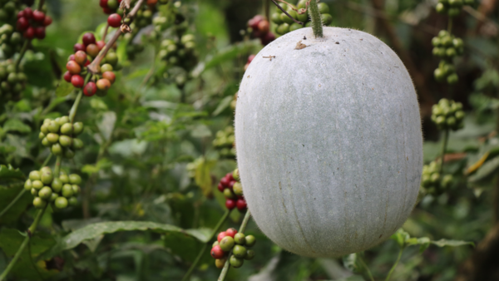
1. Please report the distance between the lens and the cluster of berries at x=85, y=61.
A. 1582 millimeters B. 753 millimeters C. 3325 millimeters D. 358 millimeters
B
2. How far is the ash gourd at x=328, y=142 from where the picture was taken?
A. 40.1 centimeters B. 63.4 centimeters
B
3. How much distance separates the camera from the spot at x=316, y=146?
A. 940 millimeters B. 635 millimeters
B
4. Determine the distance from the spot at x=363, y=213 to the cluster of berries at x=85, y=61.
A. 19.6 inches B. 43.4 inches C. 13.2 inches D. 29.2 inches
C
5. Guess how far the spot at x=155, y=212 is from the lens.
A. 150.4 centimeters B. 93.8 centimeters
B
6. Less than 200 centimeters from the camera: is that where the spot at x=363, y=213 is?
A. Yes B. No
A
